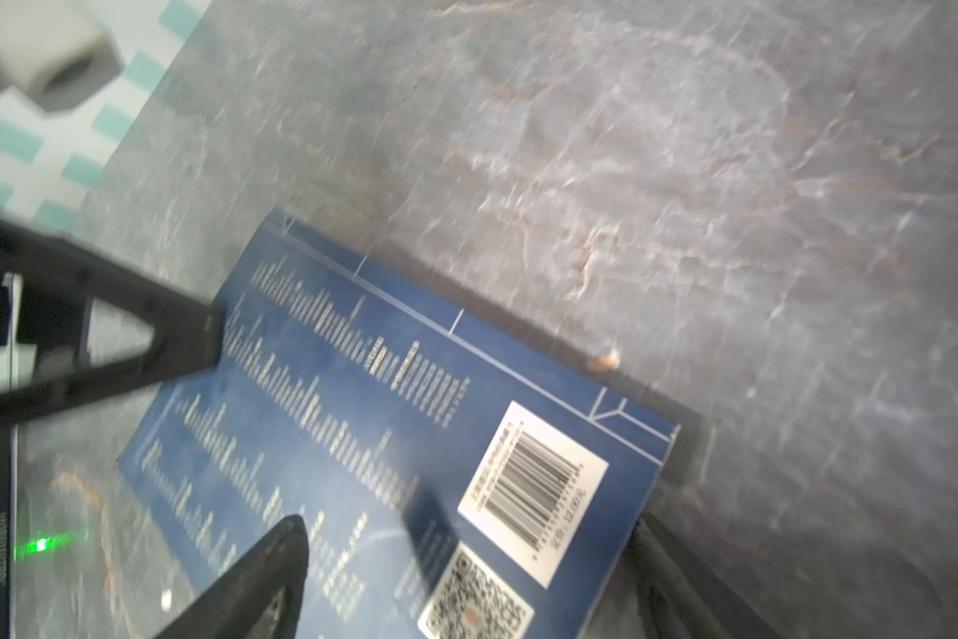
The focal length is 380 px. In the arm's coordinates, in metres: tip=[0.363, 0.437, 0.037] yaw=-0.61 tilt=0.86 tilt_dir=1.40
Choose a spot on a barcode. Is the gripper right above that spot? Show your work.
Barcode: pixel (536, 475)
Spot straight below the gripper: (485, 537)
Error right in the picture ~ 0.015 m
Error up in the picture ~ 0.015 m
Picture right, in the arm's axes = (cos(yaw), sin(yaw)) = (cos(-0.61), sin(-0.61)) = (0.820, -0.573)
Picture up, in the arm's axes = (-sin(yaw), cos(yaw)) = (0.573, 0.820)
Move = error right * picture right + error up * picture up = 0.015 * (0.820, -0.573) + 0.015 * (0.573, 0.820) = (0.021, 0.004) m
New position = tip + move = (0.363, 0.437) + (0.021, 0.004) = (0.384, 0.441) m
Length of the move = sqrt(0.021**2 + 0.004**2) = 0.021 m
Lined up (within 0.02 m)? 0.021 >= 0.02, so no
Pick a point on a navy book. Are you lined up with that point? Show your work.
Navy book: pixel (464, 470)
Spot straight below the gripper: (485, 537)
Error right in the picture ~ -0.006 m
Error up in the picture ~ 0.015 m
Picture right, in the arm's axes = (cos(yaw), sin(yaw)) = (cos(-0.61), sin(-0.61)) = (0.820, -0.573)
Picture up, in the arm's axes = (-sin(yaw), cos(yaw)) = (0.573, 0.820)
Move = error right * picture right + error up * picture up = -0.006 * (0.820, -0.573) + 0.015 * (0.573, 0.820) = (0.004, 0.016) m
New position = tip + move = (0.363, 0.437) + (0.004, 0.016) = (0.367, 0.453) m
Length of the move = sqrt(0.004**2 + 0.016**2) = 0.016 m
Lined up (within 0.02 m)? 0.016 < 0.02, so yes
